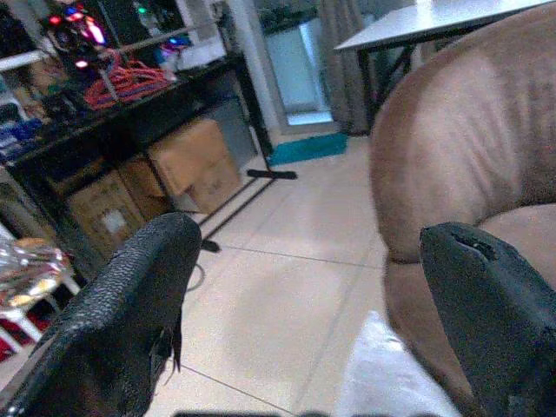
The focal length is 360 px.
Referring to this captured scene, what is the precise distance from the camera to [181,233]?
8.5 centimetres

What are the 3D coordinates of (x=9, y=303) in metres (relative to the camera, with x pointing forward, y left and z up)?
(1.202, 0.932, -0.326)

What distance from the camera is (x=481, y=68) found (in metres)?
0.731

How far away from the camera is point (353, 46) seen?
103.8 cm

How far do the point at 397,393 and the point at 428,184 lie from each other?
36.5 centimetres

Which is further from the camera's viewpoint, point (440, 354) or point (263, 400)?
point (263, 400)

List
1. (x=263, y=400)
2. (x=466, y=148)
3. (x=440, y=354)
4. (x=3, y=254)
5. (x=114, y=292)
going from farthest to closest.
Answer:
(x=3, y=254)
(x=263, y=400)
(x=466, y=148)
(x=440, y=354)
(x=114, y=292)

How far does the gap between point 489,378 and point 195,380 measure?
1168mm

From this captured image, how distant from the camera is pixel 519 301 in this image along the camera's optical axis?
0.064 meters

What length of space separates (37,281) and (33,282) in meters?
0.013

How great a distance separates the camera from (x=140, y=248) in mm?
70

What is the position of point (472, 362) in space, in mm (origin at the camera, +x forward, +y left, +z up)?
(77, -41, -33)

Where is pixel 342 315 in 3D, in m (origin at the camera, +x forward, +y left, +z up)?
(1.128, -0.190, -0.343)

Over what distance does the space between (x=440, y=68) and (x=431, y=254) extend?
2.562ft

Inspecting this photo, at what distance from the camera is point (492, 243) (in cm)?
7.4

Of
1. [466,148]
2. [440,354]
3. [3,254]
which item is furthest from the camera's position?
[3,254]

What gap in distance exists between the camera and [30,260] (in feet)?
4.061

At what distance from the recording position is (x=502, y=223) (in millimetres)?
751

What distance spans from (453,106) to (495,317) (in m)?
0.740

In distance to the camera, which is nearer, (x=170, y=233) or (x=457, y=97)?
(x=170, y=233)

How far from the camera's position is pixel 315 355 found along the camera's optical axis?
3.402 feet

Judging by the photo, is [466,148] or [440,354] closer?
[440,354]

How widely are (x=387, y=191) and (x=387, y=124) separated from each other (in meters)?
0.141
